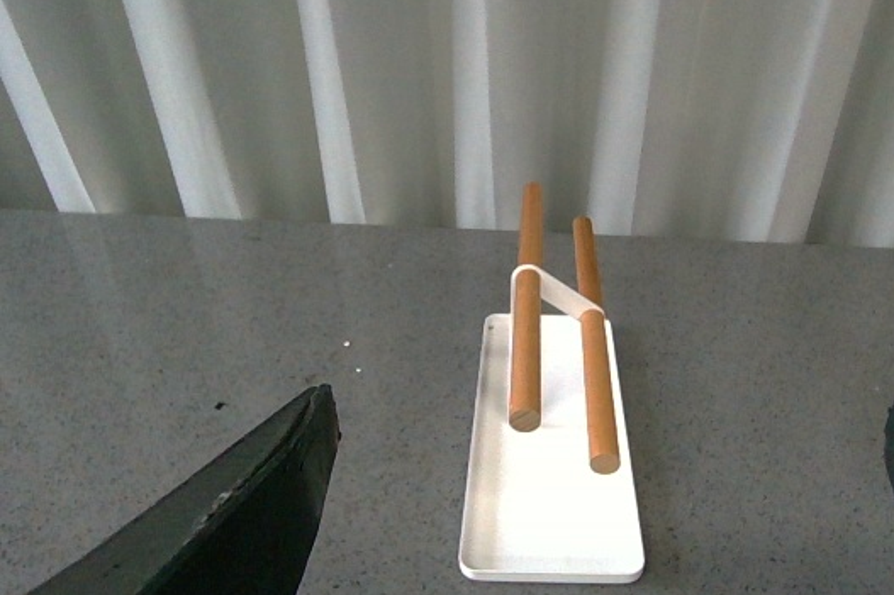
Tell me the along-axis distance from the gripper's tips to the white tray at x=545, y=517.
20.3cm
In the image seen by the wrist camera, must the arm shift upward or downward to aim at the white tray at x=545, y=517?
down
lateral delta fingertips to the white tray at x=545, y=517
0.6cm to the left
